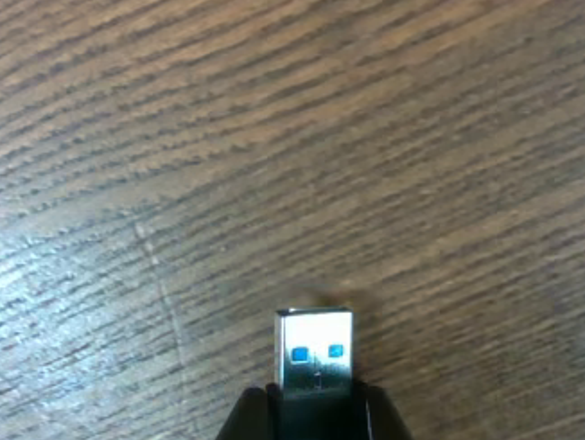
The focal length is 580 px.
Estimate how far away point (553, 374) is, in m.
0.094
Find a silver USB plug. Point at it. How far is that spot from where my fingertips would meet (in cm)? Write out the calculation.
Where the fingertips would meet: at (317, 417), depth ≈ 9.5 cm
Silver USB plug: at (314, 329), depth ≈ 9.3 cm
Ahead = object depth − fingertip depth = 9.3 − 9.5 = -0.2 cm
Right of the fingertips ≈ 0.0 cm
Down from the fingertips ≈ -1.5 cm
Straight-line distance = √(ahead² + right² + down²) = √((-0.2)² + 0.0² + (-1.5)²) = 1.5 cm
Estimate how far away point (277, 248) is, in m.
0.100
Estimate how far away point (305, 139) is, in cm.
9.9
